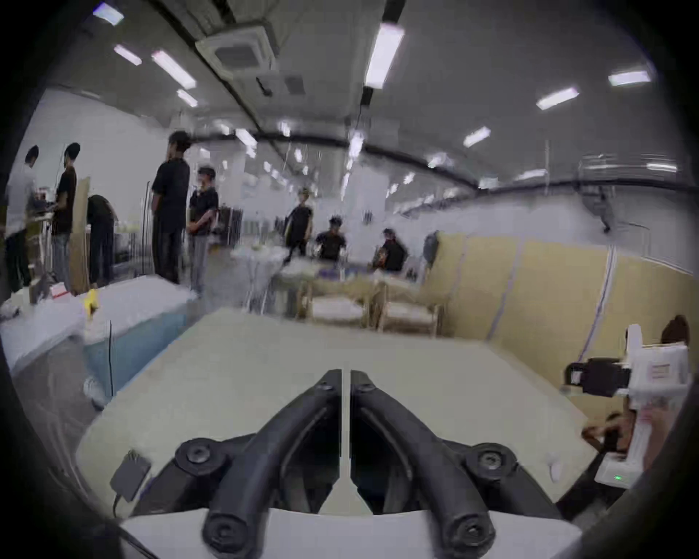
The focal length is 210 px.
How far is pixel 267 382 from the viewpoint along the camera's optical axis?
2.154 feet

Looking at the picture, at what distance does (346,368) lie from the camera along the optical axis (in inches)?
33.32

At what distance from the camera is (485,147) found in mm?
5338

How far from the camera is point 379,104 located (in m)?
4.99

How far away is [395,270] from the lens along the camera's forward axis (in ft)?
12.35

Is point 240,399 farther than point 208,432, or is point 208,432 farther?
point 240,399

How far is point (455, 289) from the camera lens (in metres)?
2.55

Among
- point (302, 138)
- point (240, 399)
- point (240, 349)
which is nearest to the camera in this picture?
point (240, 399)

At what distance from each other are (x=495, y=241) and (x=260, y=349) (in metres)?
2.42

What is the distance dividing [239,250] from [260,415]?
159.6 centimetres

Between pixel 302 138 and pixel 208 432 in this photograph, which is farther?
pixel 302 138

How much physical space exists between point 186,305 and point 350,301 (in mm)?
1363

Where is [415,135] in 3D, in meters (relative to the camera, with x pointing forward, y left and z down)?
(6.409, -2.514, -5.542)

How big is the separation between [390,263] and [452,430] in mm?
3302

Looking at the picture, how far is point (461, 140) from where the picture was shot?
18.503 ft

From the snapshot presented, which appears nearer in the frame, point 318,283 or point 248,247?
point 318,283

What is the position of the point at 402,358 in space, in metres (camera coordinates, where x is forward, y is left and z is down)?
(1.007, -0.272, 0.406)

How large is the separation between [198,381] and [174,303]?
38.2 centimetres

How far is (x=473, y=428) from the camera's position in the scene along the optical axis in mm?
552

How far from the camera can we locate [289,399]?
2.006 feet

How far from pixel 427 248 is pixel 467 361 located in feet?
8.59

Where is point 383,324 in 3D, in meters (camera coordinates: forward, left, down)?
(1.729, -0.286, 0.371)

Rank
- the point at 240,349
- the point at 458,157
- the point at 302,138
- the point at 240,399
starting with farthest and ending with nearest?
1. the point at 458,157
2. the point at 302,138
3. the point at 240,349
4. the point at 240,399
